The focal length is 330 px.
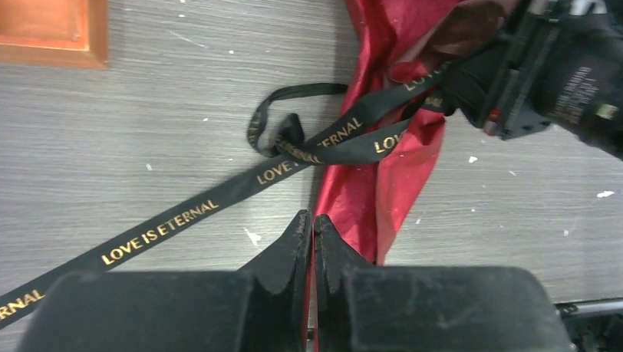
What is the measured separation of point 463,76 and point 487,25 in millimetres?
50

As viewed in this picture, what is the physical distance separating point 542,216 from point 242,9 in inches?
17.74

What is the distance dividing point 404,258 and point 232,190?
0.21 metres

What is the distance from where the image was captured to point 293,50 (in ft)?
1.14

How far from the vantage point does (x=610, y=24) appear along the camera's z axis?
18.7 cm

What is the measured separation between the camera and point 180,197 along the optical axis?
32.1 centimetres

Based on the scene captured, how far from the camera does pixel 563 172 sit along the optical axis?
17.45 inches

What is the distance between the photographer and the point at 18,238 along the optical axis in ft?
0.94

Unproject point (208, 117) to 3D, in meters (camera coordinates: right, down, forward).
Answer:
(-0.101, -0.057, 0.327)

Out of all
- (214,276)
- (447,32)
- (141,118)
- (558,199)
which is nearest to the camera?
(214,276)

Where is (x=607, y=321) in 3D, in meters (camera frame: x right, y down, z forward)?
(0.413, 0.204, 0.450)

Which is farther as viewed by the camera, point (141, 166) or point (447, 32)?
point (141, 166)

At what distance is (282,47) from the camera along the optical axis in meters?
0.34

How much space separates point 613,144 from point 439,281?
0.20 metres

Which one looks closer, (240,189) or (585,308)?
(240,189)

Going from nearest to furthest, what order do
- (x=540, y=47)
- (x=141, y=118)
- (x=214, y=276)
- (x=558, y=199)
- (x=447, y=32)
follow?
(x=214, y=276)
(x=540, y=47)
(x=447, y=32)
(x=141, y=118)
(x=558, y=199)

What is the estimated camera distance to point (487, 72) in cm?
23.5

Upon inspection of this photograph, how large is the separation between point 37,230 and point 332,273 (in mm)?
326

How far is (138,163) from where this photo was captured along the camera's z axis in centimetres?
31.1

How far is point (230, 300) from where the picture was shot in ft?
0.11

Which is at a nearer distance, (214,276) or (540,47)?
(214,276)

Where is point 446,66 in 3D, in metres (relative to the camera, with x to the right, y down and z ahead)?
(0.111, -0.090, 0.268)

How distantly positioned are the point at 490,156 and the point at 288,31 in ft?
0.94
